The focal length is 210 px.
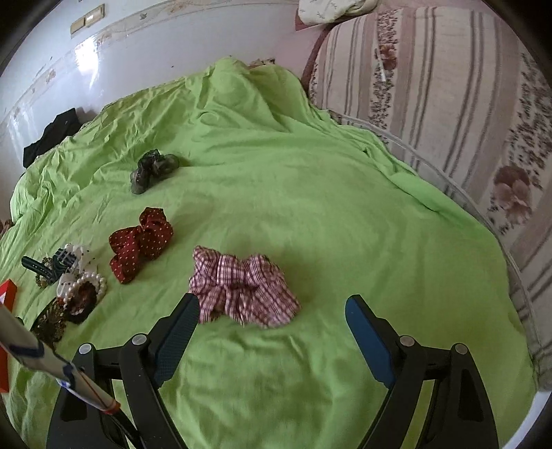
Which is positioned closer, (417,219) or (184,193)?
(417,219)

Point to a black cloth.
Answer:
(52, 134)

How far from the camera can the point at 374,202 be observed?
0.233m

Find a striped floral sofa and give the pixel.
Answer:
(449, 103)

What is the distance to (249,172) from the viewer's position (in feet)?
1.006

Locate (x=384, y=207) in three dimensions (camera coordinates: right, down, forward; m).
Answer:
(0.133, -0.036, 0.225)

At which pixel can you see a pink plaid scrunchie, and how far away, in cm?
(242, 290), 15.1 cm

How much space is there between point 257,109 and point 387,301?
0.408 meters

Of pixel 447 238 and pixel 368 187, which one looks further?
pixel 368 187

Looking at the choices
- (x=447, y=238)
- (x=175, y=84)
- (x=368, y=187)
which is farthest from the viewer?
(x=175, y=84)

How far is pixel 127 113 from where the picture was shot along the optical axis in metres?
0.373

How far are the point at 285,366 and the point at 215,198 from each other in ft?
0.739

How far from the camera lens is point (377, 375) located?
64 millimetres

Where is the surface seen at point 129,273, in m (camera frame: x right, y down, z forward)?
(-0.155, 0.038, 0.189)

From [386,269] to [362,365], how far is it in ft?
0.295

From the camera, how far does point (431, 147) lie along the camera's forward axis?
0.656ft

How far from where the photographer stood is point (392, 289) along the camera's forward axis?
15.5cm

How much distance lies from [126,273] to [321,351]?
205mm

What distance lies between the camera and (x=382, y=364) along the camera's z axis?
6.4 cm

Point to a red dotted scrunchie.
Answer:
(141,238)

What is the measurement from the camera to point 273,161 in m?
0.313
